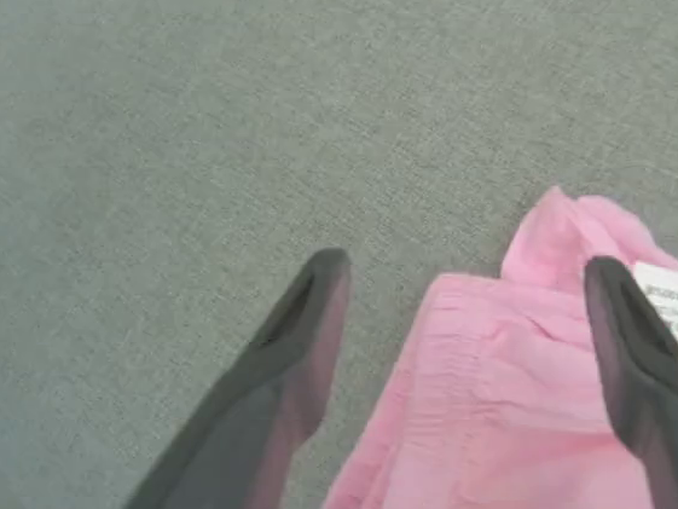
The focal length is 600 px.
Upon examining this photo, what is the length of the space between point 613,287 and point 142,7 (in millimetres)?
295

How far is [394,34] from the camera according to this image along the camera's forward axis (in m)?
0.251

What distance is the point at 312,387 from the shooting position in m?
0.087

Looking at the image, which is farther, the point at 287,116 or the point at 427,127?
the point at 287,116

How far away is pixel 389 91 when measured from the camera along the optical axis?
0.800 ft

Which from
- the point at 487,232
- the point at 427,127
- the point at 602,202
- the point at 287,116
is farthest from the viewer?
the point at 287,116

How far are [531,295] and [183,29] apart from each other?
0.216 meters

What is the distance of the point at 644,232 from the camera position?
18.0 centimetres

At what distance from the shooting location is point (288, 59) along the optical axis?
0.268 meters

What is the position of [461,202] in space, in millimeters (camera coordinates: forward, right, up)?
(218, 46, 19)

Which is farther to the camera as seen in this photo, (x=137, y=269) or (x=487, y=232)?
(x=137, y=269)

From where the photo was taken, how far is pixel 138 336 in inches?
10.33

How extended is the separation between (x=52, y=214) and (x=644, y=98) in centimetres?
26.3

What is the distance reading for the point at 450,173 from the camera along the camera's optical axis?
0.731ft

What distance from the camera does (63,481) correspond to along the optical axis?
0.267m

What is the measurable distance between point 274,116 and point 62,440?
16.0 cm

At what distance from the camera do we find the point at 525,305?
177 millimetres

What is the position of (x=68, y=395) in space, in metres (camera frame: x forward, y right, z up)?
(0.274, -0.110, -0.058)

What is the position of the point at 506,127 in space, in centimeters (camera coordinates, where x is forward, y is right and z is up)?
(22.0, 6.4, 4.8)

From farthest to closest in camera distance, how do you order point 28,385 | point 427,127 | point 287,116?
1. point 28,385
2. point 287,116
3. point 427,127

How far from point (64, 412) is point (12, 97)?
16.7 centimetres

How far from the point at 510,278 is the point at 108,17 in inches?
9.94

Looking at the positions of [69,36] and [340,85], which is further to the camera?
[69,36]
